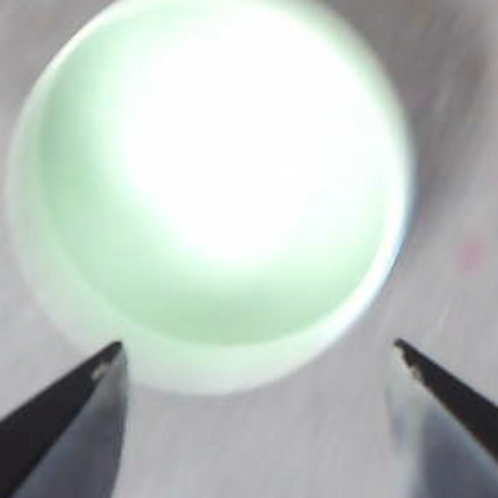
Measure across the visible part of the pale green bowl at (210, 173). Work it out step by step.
Physical size ≈ 13.6 cm
Edges: (69, 41), (350, 322)
Size in the image = √((350 - 69)² + (322 - 41)²) = 397 px
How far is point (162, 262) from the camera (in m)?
0.310
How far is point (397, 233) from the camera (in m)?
0.256
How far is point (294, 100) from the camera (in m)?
0.313
